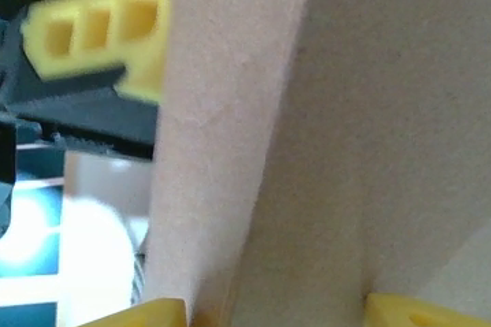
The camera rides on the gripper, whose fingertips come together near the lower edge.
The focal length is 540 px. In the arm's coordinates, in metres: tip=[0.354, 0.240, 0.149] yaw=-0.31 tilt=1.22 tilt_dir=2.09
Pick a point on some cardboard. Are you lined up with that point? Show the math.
Cardboard: at (434, 97)
Going straight down, the gripper lands at: (276, 322)
Gap right in the picture ≈ 0.027 m
Gap up in the picture ≈ 0.035 m
Picture right, in the arm's axes = (cos(yaw), sin(yaw)) = (cos(-0.31), sin(-0.31)) = (0.952, -0.305)
Picture up, in the arm's axes = (-sin(yaw), cos(yaw)) = (0.305, 0.952)
Move = gap right × picture right + gap up × picture up = 0.027 × (0.952, -0.305) + 0.035 × (0.305, 0.952) = (0.036, 0.025) m
Goal = tip + move = (0.354, 0.240) + (0.036, 0.025) = (0.390, 0.265) m
Distance to move = √(0.036² + 0.025²) = 0.044 m
Lined up (within 0.02 m)? 0.044 ≥ 0.02, so no
